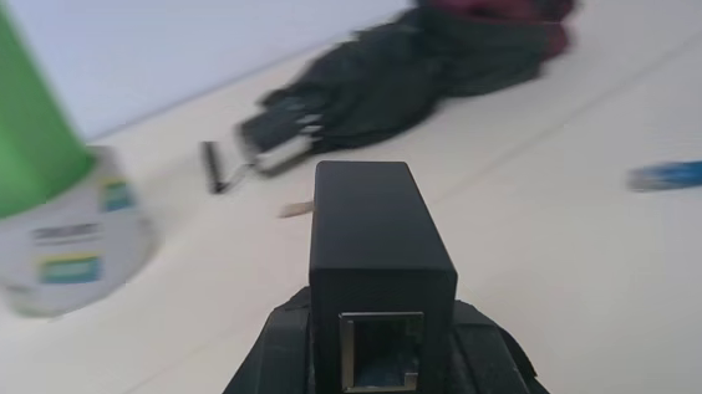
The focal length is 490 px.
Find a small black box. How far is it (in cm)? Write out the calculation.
Pixel: (383, 279)
Opposite edges: (314, 349), (449, 349)
Size in pixels = 449 - 314 = 135 px
True size ≈ 1.9 cm
Depth = focal length * true size / size in pixels = 490 * 1.9 / 135 = 6.9 cm
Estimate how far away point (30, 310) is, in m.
0.279
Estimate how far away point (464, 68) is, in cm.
36.9
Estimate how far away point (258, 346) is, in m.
0.073
